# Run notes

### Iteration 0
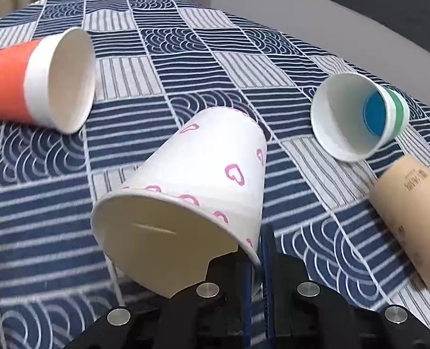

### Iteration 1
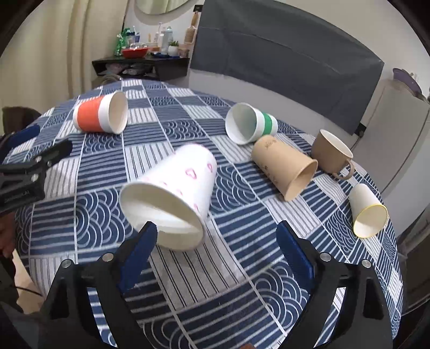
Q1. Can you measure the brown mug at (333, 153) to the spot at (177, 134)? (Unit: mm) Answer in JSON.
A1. {"result_mm": 305}

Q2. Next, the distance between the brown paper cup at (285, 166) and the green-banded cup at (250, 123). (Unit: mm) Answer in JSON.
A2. {"result_mm": 162}

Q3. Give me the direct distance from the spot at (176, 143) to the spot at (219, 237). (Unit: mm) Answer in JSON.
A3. {"result_mm": 163}

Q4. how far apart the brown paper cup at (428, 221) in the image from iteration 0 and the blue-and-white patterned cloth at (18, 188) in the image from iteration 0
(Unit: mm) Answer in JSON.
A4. {"result_mm": 264}

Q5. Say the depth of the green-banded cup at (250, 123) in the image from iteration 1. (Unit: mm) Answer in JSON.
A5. {"result_mm": 323}

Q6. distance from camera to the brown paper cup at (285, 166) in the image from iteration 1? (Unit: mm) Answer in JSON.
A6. {"result_mm": 194}

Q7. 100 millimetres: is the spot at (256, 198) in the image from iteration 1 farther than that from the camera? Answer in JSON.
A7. {"result": true}

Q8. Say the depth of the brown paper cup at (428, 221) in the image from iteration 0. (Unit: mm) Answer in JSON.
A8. {"result_mm": 142}

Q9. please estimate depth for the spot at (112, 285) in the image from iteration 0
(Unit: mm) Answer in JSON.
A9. {"result_mm": 135}

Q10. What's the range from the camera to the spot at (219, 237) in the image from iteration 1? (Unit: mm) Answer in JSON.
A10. {"result_mm": 161}

